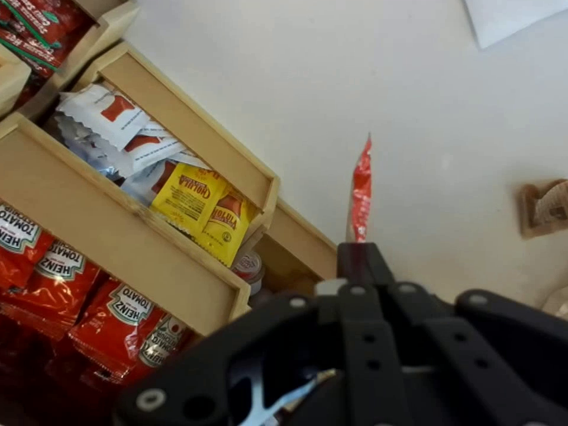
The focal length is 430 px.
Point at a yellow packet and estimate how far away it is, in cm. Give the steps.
Position in the image: (186, 200)
Endpoints: (165, 183), (213, 209)
Apparent size = sqrt((213 - 165)**2 + (209 - 183)**2) = 55 px
Actual size ~ 3.8 cm
Depth = focal length * actual size / apparent size = 430 * 3.8 / 55 = 29.7 cm
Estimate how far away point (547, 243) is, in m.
0.37
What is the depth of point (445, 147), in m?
0.34
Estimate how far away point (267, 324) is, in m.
0.11
